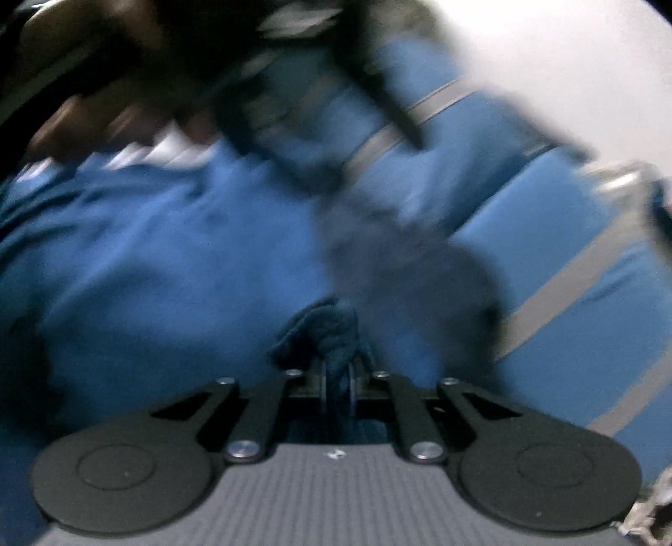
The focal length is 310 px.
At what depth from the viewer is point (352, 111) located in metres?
0.524

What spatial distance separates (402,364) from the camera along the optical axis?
310 millimetres

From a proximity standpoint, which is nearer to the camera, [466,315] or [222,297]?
[222,297]

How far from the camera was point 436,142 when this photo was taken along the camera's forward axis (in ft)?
1.519

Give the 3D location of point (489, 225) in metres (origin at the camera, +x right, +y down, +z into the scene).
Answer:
(0.235, -0.095, 0.435)

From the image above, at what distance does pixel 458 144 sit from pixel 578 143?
0.416 m

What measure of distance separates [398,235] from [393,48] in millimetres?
415

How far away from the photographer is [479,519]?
0.036 m

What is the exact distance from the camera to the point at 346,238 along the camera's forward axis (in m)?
0.371

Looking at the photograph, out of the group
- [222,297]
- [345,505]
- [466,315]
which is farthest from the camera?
[466,315]

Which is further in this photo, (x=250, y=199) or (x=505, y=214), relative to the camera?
(x=505, y=214)

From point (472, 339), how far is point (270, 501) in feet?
1.231

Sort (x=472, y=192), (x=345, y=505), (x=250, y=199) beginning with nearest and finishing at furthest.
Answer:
1. (x=345, y=505)
2. (x=250, y=199)
3. (x=472, y=192)

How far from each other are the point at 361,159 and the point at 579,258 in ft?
1.315

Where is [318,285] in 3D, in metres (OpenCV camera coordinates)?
(-0.018, -0.002, 0.303)

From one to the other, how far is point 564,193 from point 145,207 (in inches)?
21.57

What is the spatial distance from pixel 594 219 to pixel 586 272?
8.7 cm

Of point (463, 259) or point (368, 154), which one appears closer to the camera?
point (463, 259)

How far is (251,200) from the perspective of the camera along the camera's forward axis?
31.3 centimetres

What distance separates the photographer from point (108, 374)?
0.152 metres

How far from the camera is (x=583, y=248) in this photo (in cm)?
35.0

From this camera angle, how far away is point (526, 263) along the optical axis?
1.294 feet

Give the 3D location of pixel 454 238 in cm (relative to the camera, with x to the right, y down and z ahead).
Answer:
(17.6, -7.4, 44.4)
